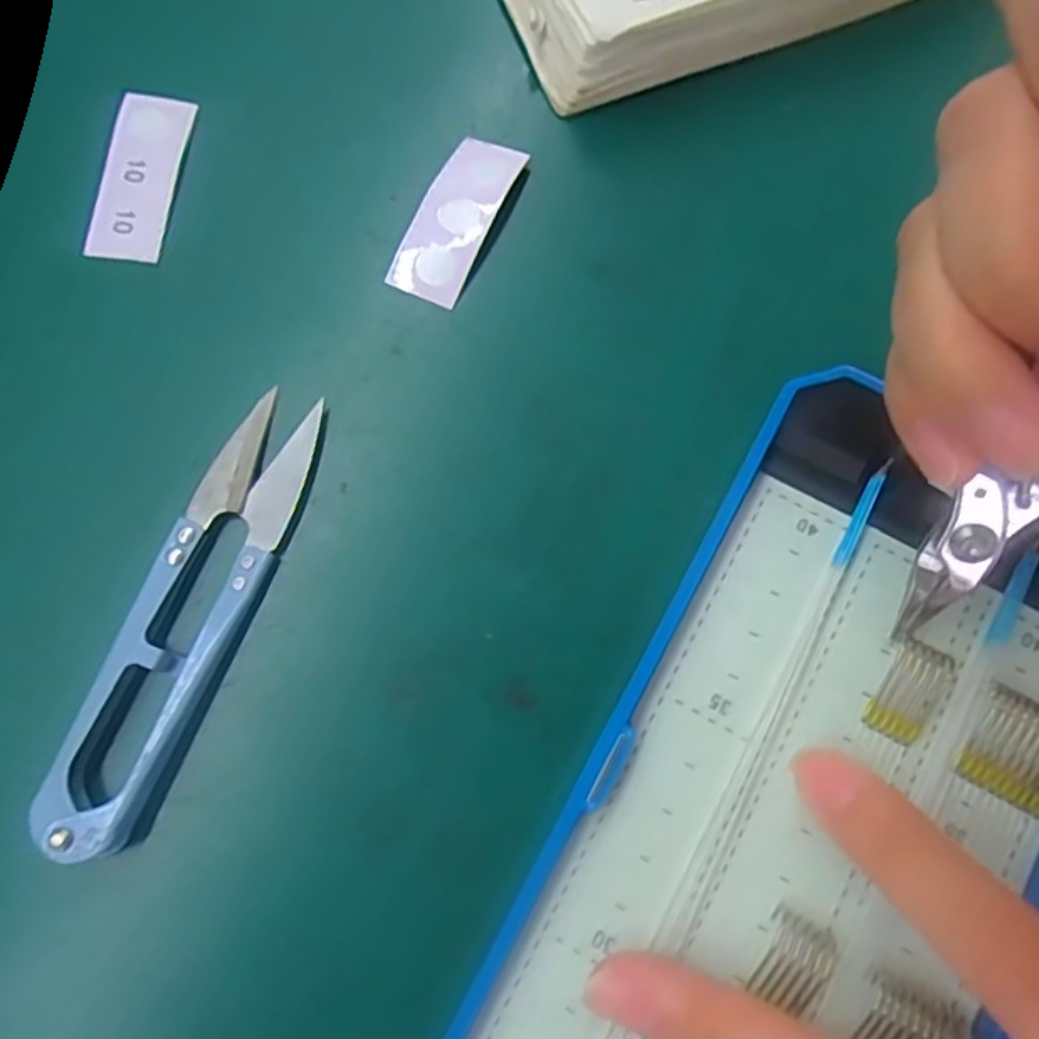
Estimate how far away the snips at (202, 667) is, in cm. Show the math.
Edge pixels: (278, 389), (44, 856)
Actual span ≈ 11.0 cm
Span in the image = √((278 - 44)² + (856 - 389)²) = 522 px
Focal length ≈ 800 px
Depth = focal length × actual span / span in the image = 800 × 11.0 / 522 = 16.9 cm
